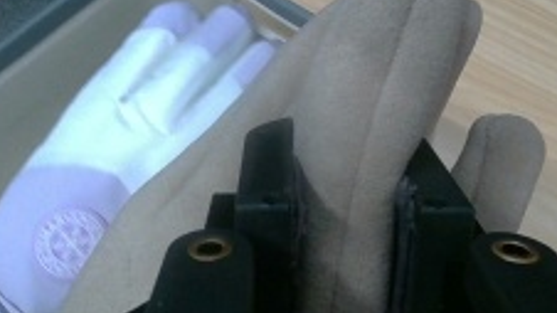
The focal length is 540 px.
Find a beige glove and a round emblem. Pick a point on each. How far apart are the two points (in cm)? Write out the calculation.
Beige glove: pixel (361, 77), depth ≈ 9.2 cm
Round emblem: pixel (70, 235), depth ≈ 21.8 cm
Offset across the image ≈ 11.0 cm
Depth offset = 21.8 - 9.2 = 12.6 cm
Total distance = sqrt(offset across the image^2 + depth offset^2) = sqrt(11.0^2 + 12.6^2) = 16.7 cm
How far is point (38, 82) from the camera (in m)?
0.285
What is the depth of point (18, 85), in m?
0.277
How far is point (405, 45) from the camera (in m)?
0.091
